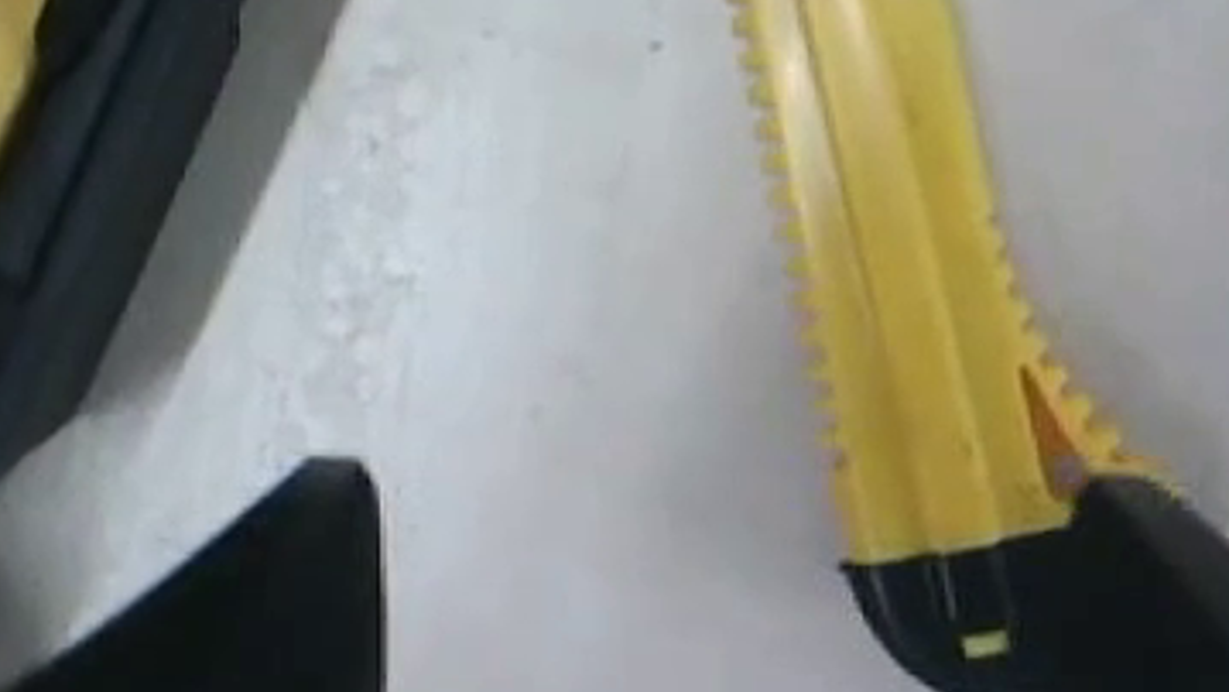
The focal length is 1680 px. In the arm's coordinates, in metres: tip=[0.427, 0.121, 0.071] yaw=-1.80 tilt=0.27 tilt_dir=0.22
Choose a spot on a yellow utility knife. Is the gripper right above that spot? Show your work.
Yellow utility knife: at (963, 433)
Going straight down, the gripper lands at: (758, 375)
Offset right in the picture ≈ 0.024 m
Offset up in the picture ≈ -0.002 m
Picture right, in the arm's axes = (cos(yaw), sin(yaw)) = (cos(-1.80), sin(-1.80)) = (-0.227, -0.974)
Picture up, in the arm's axes = (-sin(yaw), cos(yaw)) = (0.974, -0.227)
Move = offset right * picture right + offset up * picture up = 0.024 * (-0.227, -0.974) + (-0.002) * (0.974, -0.227) = (-0.007, -0.023) m
New position = tip + move = (0.427, 0.121) + (-0.007, -0.023) = (0.420, 0.098) m
Distance to move = sqrt((-0.007)^2 + (-0.023)^2) = 0.024 m
Lined up (within 0.02 m)? 0.024 >= 0.02, so no
